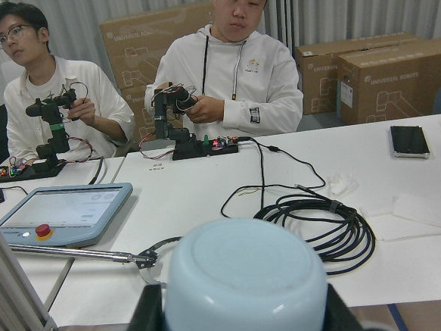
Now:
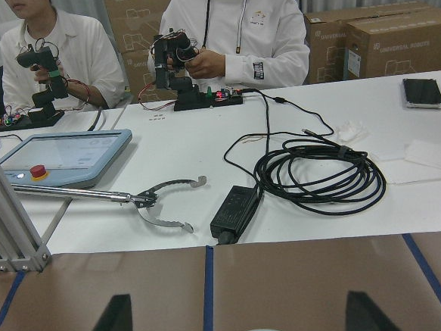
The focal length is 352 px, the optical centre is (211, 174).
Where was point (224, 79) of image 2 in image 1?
[222, 123]
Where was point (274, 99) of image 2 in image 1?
[268, 148]
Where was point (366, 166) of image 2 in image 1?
[356, 221]
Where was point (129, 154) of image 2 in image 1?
[130, 208]
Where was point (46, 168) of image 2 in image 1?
[50, 226]
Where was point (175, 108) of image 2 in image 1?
[174, 157]
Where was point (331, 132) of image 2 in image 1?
[323, 183]
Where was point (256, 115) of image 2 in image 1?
[251, 165]
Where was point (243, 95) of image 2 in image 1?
[239, 144]
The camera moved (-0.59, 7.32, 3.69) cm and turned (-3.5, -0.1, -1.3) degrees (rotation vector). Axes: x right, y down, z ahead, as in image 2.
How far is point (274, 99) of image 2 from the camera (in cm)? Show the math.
In image 1: (268, 148)
Lens distortion: small
Corrected for the turn = (268, 148) rotated by (3.5, 0.1, 1.3) degrees = (270, 128)
Shift in y = 128 − 99 = 29 px
Pixels from centre = 128 − 174 = -46 px
Depth = (focal length × move down − pixels from centre × move ahead) / shift = (352 × 7.32 − (-46) × 3.69) / 29 = (2576.64 − (-169.74)) / 29 = 2746.38 / 29 = 94.7 cm
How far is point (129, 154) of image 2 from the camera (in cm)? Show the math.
In image 1: (130, 208)
Lens distortion: small
Corrected for the turn = (130, 208) rotated by (3.5, 0.1, 1.3) degrees = (130, 185)
Shift in y = 185 − 154 = 31 px
Pixels from centre = 185 − 174 = 11 px
Depth = (focal length × move down − pixels from centre × move ahead) / shift = (352 × 7.32 − 11 × 3.69) / 31 = (2576.64 − 40.59) / 31 = 2536.05 / 31 = 81.8 cm
